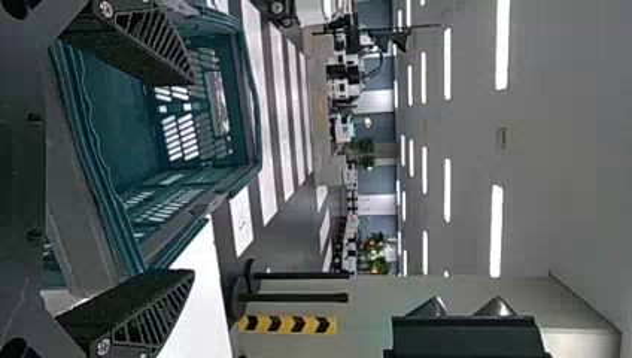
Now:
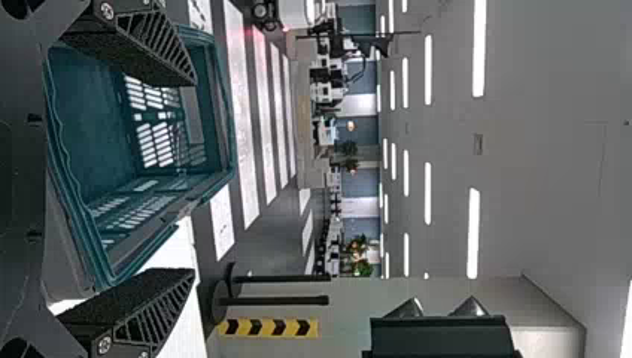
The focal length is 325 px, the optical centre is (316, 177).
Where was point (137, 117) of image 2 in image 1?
[162, 108]
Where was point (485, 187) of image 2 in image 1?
[508, 182]
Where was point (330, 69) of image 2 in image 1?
[346, 65]
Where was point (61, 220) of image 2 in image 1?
[93, 211]
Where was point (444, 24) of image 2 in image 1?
[465, 16]
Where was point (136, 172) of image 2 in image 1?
[161, 165]
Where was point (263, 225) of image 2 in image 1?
[281, 222]
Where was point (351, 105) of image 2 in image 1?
[367, 101]
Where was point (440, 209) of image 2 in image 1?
[461, 206]
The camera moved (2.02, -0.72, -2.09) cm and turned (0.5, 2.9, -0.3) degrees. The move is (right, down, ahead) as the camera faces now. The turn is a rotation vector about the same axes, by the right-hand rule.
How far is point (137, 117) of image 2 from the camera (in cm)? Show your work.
Match in image 1: (162, 108)
Lens distortion: small
Without the rotation = (162, 108) rotated by (-0.5, -2.9, 0.3) degrees = (142, 108)
Disparity in y = 108 − 117 = -9 px, too small to triangulate
Depth ≈ 48.2 cm
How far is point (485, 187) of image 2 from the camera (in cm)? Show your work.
Match in image 1: (508, 182)
Lens distortion: small
Without the rotation = (508, 182) rotated by (-0.5, -2.9, 0.3) degrees = (486, 186)
Disparity in x = 486 − 485 = 1 px, too small to triangulate
Depth ≈ 383.3 cm
